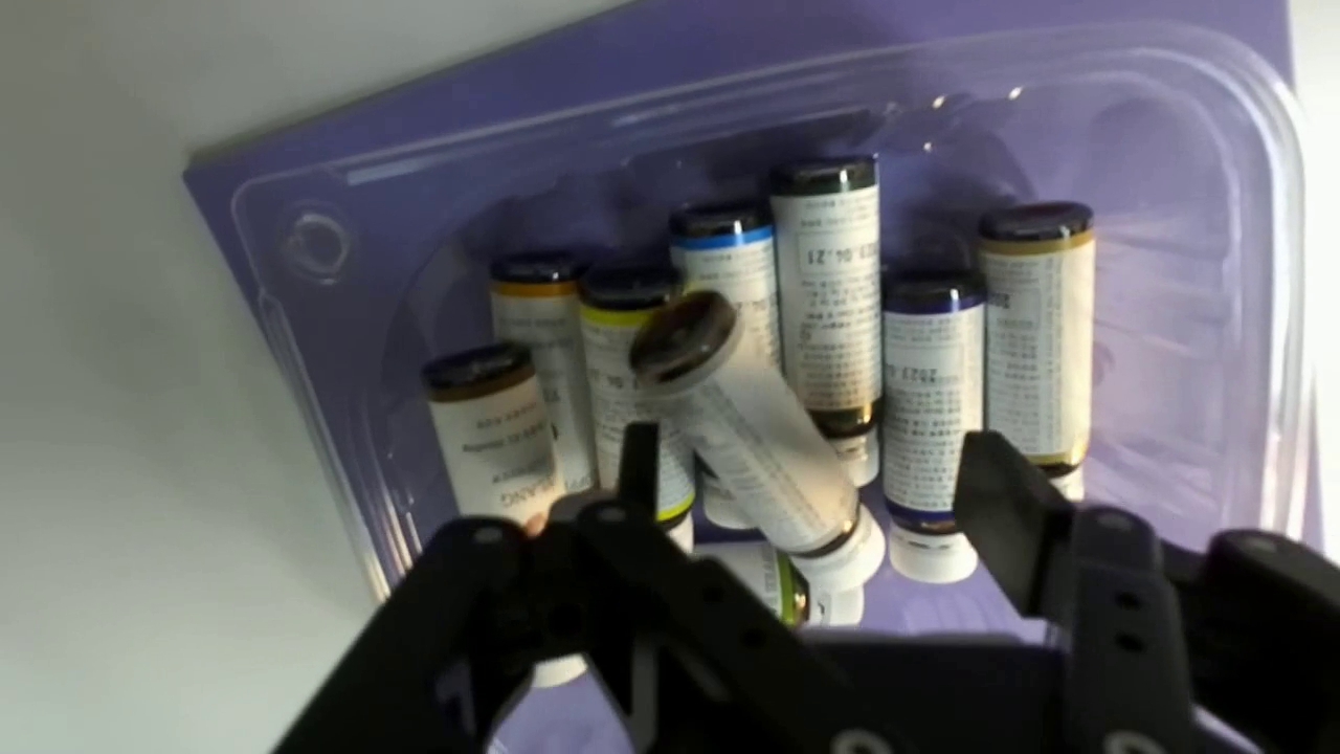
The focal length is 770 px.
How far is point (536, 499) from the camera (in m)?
0.163
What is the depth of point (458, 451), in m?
0.158
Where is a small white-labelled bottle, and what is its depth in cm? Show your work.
Pixel: (714, 389)
Edge pixels: (719, 477), (807, 415)
Apparent span = sqrt((807 - 719)**2 + (477 - 415)**2) = 108 px
True span ~ 2.3 cm
Distance from the camera = focal length * true span / apparent span = 770 * 2.3 / 108 = 16.4 cm
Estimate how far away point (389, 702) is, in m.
0.083
